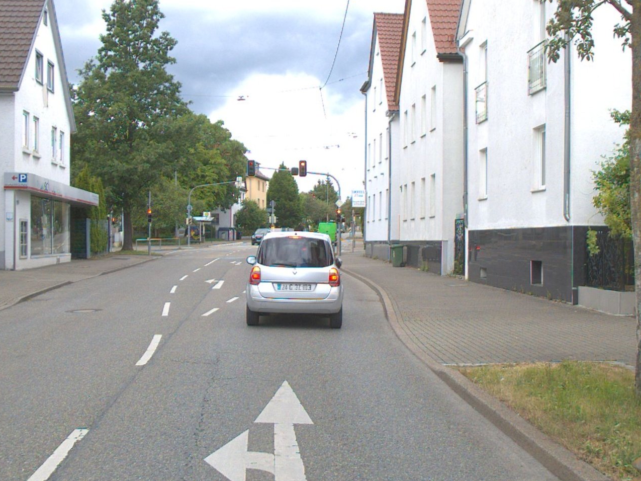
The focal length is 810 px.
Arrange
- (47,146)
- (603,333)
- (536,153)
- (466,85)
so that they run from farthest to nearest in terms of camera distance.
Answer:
(47,146) > (466,85) > (536,153) > (603,333)

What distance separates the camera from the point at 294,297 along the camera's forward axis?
13.1 metres

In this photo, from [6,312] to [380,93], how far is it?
1199 inches

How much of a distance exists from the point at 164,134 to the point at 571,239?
45116 mm

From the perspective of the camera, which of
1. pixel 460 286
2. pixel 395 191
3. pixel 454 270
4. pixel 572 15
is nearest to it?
pixel 572 15

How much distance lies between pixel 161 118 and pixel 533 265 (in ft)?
159

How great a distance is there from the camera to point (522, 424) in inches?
254

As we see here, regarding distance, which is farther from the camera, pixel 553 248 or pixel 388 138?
pixel 388 138

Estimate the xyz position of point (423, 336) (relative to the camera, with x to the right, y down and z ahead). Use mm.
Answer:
(1596, 1431, 12741)

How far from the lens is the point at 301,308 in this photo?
13.1m

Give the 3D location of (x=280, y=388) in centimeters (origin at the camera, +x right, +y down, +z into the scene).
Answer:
(-40, 142, 817)

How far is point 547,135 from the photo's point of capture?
61.0ft

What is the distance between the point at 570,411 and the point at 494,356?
390cm

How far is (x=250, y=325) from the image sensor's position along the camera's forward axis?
1352 cm

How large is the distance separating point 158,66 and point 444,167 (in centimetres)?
3518

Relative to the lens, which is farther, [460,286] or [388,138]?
[388,138]

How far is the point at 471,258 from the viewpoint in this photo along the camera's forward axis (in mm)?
25178

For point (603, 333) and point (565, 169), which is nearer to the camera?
point (603, 333)

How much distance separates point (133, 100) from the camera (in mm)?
55088

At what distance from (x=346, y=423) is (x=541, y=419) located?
5.14 feet

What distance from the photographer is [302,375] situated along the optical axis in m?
9.00

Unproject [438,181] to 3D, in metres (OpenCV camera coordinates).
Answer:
(4.21, -1.99, 29.11)

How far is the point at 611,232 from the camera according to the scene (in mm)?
14884
